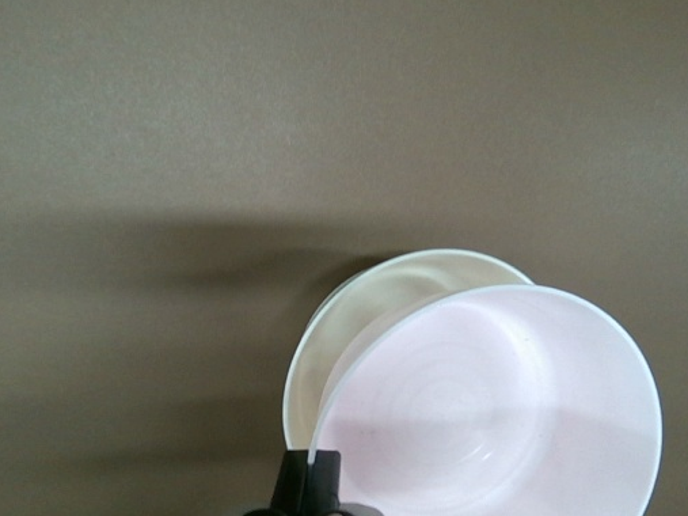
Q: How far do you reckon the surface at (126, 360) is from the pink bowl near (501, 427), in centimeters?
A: 15.2 cm.
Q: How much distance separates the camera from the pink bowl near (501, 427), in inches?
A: 7.8 in.
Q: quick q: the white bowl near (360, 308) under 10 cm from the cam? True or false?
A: False.
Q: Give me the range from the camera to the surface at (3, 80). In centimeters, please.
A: 18.7 cm.
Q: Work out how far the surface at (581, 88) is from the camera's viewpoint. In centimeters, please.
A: 23.9 cm.
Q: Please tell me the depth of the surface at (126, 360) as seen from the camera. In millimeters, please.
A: 213 mm.
